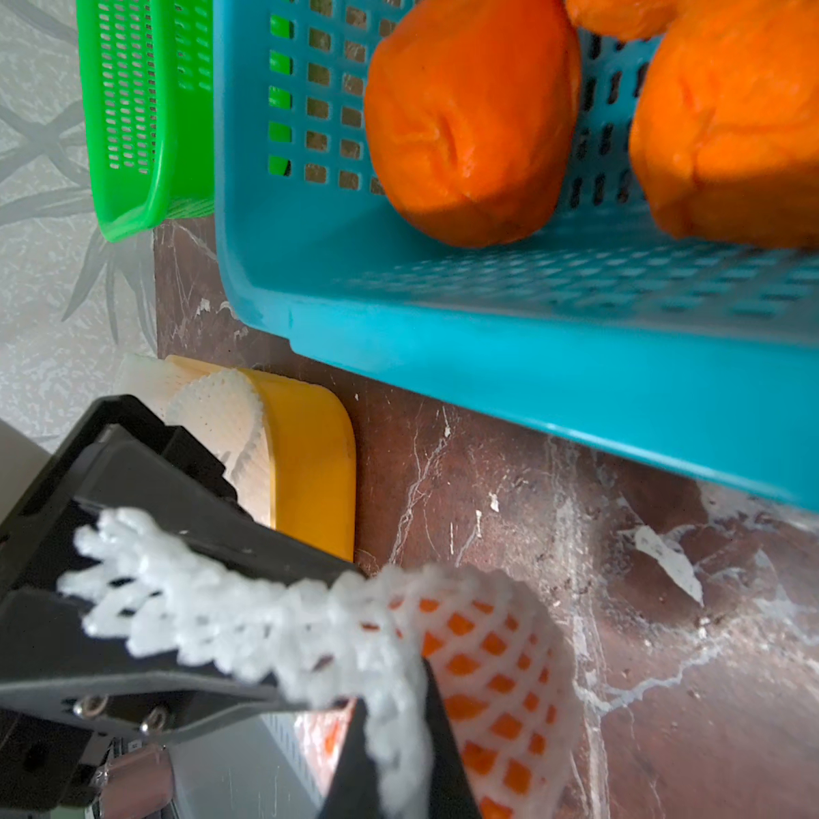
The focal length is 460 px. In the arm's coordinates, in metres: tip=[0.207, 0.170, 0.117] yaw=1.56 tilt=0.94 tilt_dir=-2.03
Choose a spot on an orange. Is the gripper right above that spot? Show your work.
Orange: pixel (491, 673)
Spot straight below the gripper: (639, 544)
Offset right in the image ~ 0.011 m, ignoring height (the point only appears left of the landing spot because of the viewpoint)
Offset up in the image ~ 0.000 m
Image right, in the arm's axes = (cos(yaw), sin(yaw)) = (cos(1.56), sin(1.56)) = (0.011, 1.000)
Image up, in the arm's axes = (-sin(yaw), cos(yaw)) = (-1.000, 0.011)
Move = offset right * image right + offset up * image up = 0.011 * (0.011, 1.000) + 0.000 * (-1.000, 0.011) = (0.000, 0.011) m
Goal = tip + move = (0.207, 0.170) + (0.000, 0.011) = (0.207, 0.181) m
Distance to move = sqrt(0.000**2 + 0.011**2) = 0.011 m
Lined up (within 0.02 m)? 0.011 < 0.02, so yes
